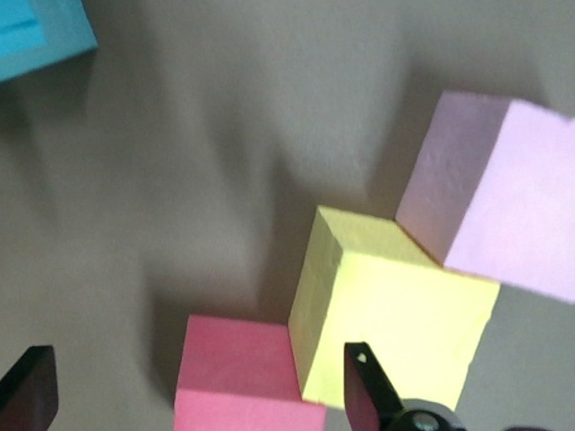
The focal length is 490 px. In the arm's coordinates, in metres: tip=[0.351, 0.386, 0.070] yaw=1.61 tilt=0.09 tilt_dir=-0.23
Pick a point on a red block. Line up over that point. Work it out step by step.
Red block: at (243, 411)
Spot straight below the gripper: (212, 263)
Gap right in the image ≈ 0.015 m
Gap up in the image ≈ -0.037 m
Image right, in the arm's axes = (cos(yaw), sin(yaw)) = (cos(1.61), sin(1.61)) = (-0.039, 0.999)
Image up, in the arm's axes = (-sin(yaw), cos(yaw)) = (-0.999, -0.039)
Move = gap right · image right + gap up · image up = 0.015 · (-0.039, 0.999) + (-0.037) · (-0.999, -0.039) = (0.036, 0.016) m
New position = tip + move = (0.351, 0.386) + (0.036, 0.016) = (0.387, 0.402) m
Length of the move = √(0.036² + 0.016²) = 0.039 m
Lined up already (within 0.02 m)? 0.039 ≥ 0.02, so no
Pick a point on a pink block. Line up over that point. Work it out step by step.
Pink block: at (522, 194)
Spot straight below the gripper: (212, 263)
Gap right in the image ≈ 0.112 m
Gap up in the image ≈ 0.049 m
Image right, in the arm's axes = (cos(yaw), sin(yaw)) = (cos(1.61), sin(1.61)) = (-0.039, 0.999)
Image up, in the arm's axes = (-sin(yaw), cos(yaw)) = (-0.999, -0.039)
Move = gap right · image right + gap up · image up = 0.112 · (-0.039, 0.999) + 0.049 · (-0.999, -0.039) = (-0.053, 0.110) m
New position = tip + move = (0.351, 0.386) + (-0.053, 0.110) = (0.298, 0.496) m
Length of the move = √((-0.053)² + 0.110²) = 0.122 m
Lined up already (within 0.02 m)? 0.122 ≥ 0.02, so no
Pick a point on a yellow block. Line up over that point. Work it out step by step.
Yellow block: at (394, 302)
Spot straight below the gripper: (212, 263)
Gap right in the image ≈ 0.070 m
Gap up in the image ≈ 0.008 m (as if seen from straight overhead; perspective puts the point's pixel below the landing spot)
Image right, in the arm's axes = (cos(yaw), sin(yaw)) = (cos(1.61), sin(1.61)) = (-0.039, 0.999)
Image up, in the arm's axes = (-sin(yaw), cos(yaw)) = (-0.999, -0.039)
Move = gap right · image right + gap up · image up = 0.070 · (-0.039, 0.999) + 0.008 · (-0.999, -0.039) = (-0.011, 0.070) m
New position = tip + move = (0.351, 0.386) + (-0.011, 0.070) = (0.340, 0.456) m
Length of the move = √((-0.011)² + 0.070²) = 0.071 m
Lined up already (within 0.02 m)? 0.071 ≥ 0.02, so no
